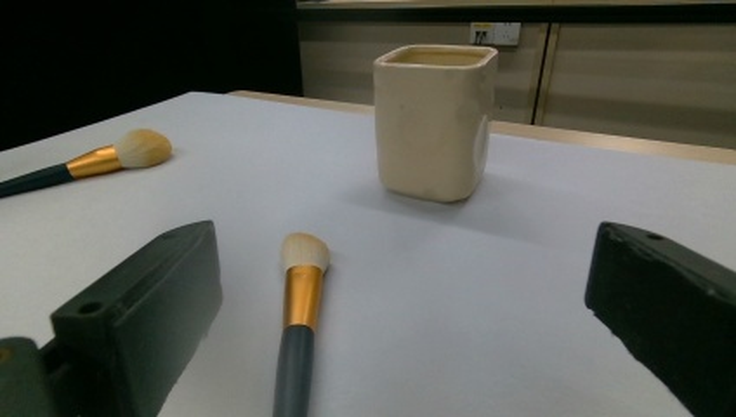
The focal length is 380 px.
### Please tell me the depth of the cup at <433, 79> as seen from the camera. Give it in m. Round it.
0.26m

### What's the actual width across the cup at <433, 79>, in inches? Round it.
3in

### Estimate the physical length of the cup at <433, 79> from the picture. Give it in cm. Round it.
13cm

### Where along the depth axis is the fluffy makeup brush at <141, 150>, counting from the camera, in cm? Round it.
39cm

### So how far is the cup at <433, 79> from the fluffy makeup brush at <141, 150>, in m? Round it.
0.31m

